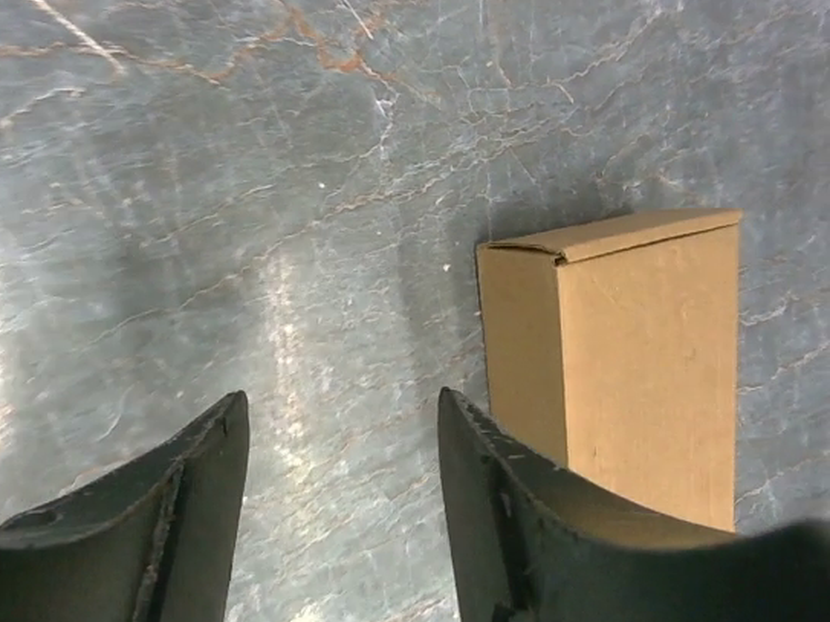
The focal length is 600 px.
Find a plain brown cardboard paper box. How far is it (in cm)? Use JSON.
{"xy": [610, 315], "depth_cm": 21.7}
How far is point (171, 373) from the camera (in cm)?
21.3
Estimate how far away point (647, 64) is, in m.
0.269
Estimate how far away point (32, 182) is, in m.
0.187
